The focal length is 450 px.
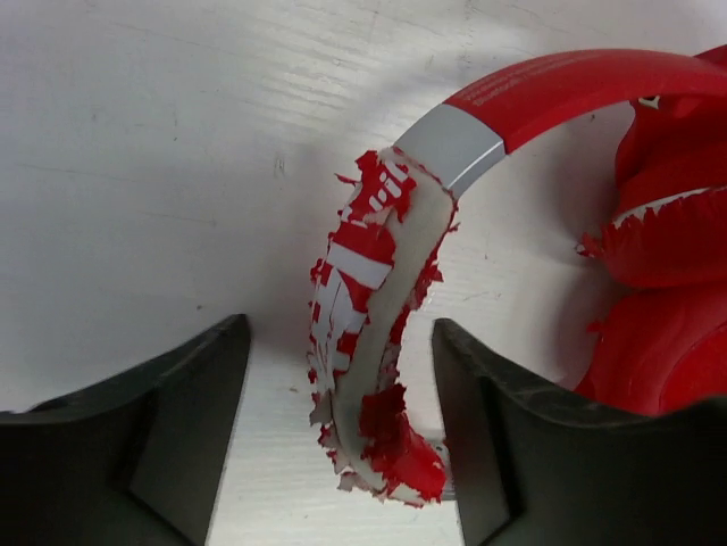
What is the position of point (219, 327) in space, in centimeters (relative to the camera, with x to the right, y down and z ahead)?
(-3.9, 1.4, 12.9)

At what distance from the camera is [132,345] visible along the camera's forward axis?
0.144 meters

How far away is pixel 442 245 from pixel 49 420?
0.423 feet

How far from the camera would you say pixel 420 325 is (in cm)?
17.2

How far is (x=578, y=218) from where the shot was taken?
174 millimetres

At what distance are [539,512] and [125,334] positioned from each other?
0.418 feet

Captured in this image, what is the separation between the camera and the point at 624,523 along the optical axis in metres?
0.049

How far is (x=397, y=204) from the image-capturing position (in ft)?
0.302

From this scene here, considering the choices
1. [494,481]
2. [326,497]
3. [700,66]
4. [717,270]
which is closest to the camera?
[494,481]

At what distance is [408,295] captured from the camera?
0.096m

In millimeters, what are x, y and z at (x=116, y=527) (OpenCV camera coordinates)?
(-40, 42, 74)

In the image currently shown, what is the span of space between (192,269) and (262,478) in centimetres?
9.3

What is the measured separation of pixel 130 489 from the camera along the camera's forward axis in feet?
0.240

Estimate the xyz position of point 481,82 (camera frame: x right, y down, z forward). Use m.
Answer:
(0.029, -0.044, 0.100)

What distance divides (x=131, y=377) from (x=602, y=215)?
174 millimetres

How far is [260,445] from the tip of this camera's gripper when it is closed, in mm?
62

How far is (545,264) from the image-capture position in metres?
0.178

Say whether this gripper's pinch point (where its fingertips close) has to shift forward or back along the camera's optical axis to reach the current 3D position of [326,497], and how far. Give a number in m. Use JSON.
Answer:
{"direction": "forward", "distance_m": 0.043}

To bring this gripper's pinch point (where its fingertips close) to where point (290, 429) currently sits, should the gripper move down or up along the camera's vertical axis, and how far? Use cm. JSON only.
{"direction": "down", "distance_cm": 4.3}

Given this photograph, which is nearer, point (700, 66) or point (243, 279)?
point (700, 66)

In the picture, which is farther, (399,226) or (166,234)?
(166,234)

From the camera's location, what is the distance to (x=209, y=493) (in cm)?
11.3

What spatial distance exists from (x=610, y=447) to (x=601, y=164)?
5.91 inches

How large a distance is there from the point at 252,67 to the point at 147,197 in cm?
4.8

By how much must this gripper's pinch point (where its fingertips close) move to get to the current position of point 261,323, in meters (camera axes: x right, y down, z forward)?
(-0.027, -0.001, 0.004)

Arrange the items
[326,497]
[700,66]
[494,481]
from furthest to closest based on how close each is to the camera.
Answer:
[326,497], [700,66], [494,481]

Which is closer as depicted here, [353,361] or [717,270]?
[353,361]
